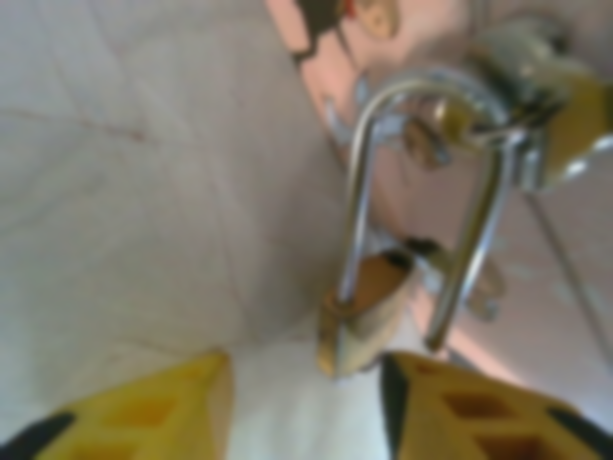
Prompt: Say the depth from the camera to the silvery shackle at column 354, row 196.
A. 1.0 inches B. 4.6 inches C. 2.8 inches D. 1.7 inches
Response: C. 2.8 inches

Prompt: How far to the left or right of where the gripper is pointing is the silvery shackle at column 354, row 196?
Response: 0.3 inches right

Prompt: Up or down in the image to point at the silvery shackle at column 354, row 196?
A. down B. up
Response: B. up

